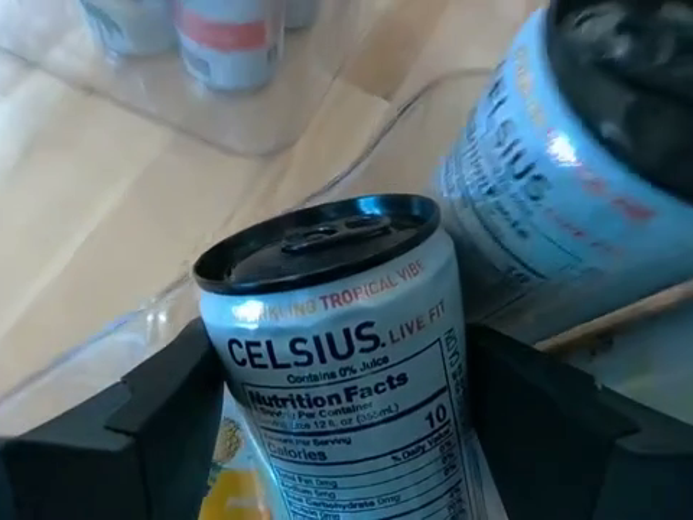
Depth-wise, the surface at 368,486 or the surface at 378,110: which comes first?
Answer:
The surface at 368,486, it seems.
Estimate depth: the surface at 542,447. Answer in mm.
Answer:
Around 77 mm.
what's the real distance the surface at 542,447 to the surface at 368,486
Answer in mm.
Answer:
It comes to 31 mm.
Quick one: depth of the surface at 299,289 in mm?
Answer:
The surface at 299,289 sits about 77 mm away.
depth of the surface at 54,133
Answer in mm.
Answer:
It's about 228 mm away.
